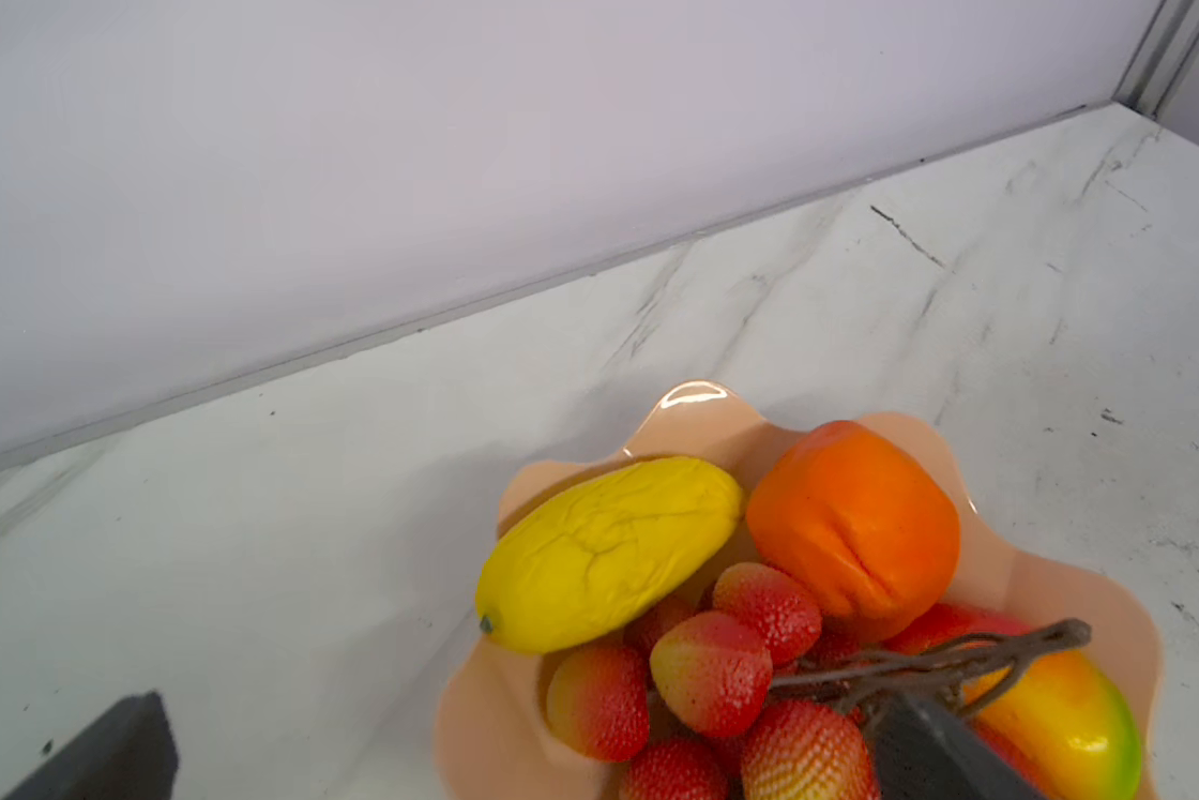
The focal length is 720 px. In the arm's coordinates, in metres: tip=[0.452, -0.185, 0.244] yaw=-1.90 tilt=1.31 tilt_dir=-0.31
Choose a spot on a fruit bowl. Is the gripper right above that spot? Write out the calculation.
Fruit bowl: at (532, 795)
Where the gripper would land: below the image
Offset right in the image ≈ -0.007 m
Offset up in the image ≈ 0.052 m
Image right, in the arm's axes = (cos(yaw), sin(yaw)) = (cos(-1.90), sin(-1.90)) = (-0.323, -0.946)
Image up, in the arm's axes = (-sin(yaw), cos(yaw)) = (0.946, -0.323)
Move = offset right × image right + offset up × image up = -0.007 × (-0.323, -0.946) + 0.052 × (0.946, -0.323) = (0.051, -0.010) m
Target = tip + move = (0.452, -0.185) + (0.051, -0.010) = (0.503, -0.195) m
Length of the move = √(0.051² + (-0.010)²) = 0.052 m
Lined up (within 0.02 m)? 0.052 ≥ 0.02, so no
